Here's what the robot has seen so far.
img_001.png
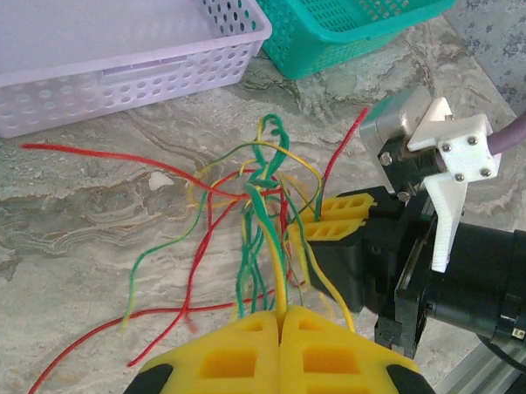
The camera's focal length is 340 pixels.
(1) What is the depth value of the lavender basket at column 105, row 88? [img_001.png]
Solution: ~28.3 centimeters
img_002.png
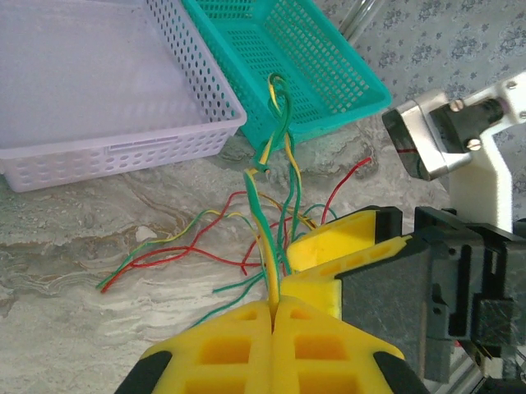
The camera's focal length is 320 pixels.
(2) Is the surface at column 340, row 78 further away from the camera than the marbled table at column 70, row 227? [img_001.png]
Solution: yes
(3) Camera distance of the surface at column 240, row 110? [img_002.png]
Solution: ~38.8 centimeters
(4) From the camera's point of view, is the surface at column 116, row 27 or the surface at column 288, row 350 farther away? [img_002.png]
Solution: the surface at column 116, row 27
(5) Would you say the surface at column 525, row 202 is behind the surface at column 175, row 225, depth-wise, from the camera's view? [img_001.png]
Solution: yes
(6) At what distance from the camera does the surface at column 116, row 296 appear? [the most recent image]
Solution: ~30.9 centimeters
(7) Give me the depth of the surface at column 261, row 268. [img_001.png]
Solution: ~31.5 centimeters
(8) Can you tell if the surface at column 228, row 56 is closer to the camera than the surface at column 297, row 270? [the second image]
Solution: no
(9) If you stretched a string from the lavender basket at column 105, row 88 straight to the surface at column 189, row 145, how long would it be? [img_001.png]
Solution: ~9.0 centimeters
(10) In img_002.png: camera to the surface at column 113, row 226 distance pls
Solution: ~34.1 centimeters
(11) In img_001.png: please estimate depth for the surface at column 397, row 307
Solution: ~15.5 centimeters
